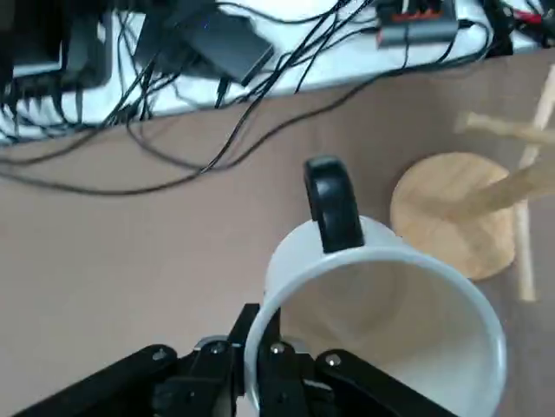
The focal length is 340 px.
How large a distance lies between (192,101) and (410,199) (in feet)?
1.016

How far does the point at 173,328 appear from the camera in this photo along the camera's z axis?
1.371 feet

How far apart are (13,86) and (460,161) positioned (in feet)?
1.920

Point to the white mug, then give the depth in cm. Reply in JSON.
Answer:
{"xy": [381, 314], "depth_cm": 19.1}

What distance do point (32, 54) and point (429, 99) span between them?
51.5cm

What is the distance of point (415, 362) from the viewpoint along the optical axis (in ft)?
0.536

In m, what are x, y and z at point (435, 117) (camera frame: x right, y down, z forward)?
(0.196, -0.119, 0.417)

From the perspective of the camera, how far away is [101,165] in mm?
466

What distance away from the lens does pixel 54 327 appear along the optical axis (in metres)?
0.437

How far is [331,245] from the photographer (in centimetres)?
12.1

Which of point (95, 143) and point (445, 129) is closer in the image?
point (445, 129)

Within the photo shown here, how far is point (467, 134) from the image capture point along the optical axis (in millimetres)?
410

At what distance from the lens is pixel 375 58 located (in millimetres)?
434

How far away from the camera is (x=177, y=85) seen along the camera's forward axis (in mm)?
460

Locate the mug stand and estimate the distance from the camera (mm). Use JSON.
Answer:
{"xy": [444, 204], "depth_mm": 389}

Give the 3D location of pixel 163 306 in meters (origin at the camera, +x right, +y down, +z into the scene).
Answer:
(-0.146, 0.117, 0.424)

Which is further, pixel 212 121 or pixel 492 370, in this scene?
pixel 212 121

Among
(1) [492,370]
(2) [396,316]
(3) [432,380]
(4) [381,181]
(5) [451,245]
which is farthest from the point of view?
(4) [381,181]

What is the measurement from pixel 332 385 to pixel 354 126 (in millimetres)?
377
